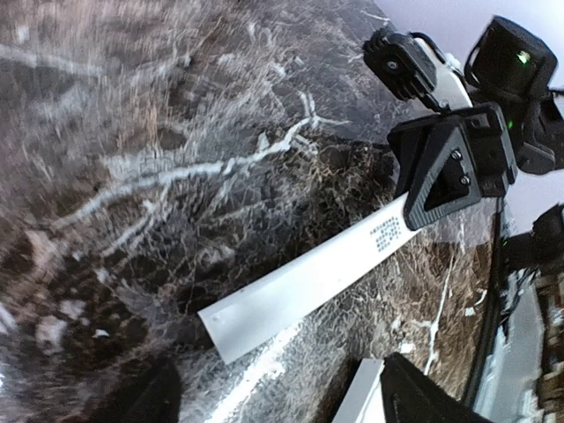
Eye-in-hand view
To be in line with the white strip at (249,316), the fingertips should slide 13 mm left.
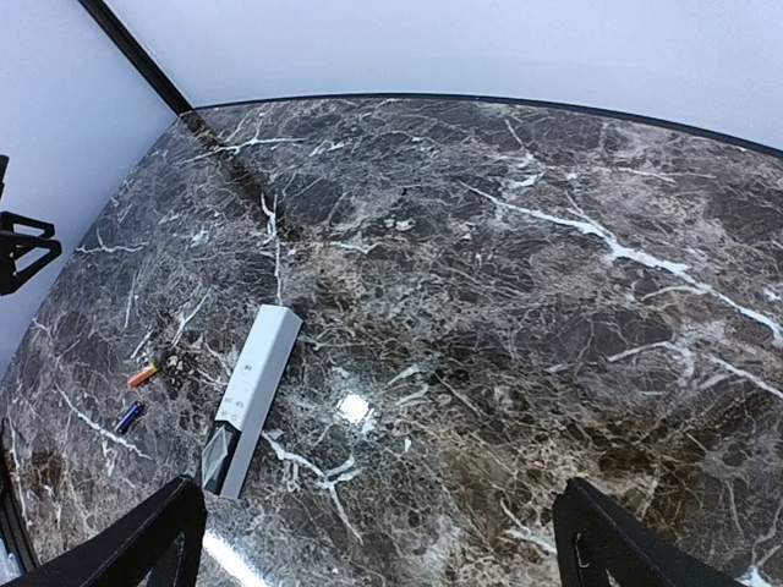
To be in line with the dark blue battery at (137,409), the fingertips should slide 241 mm left.
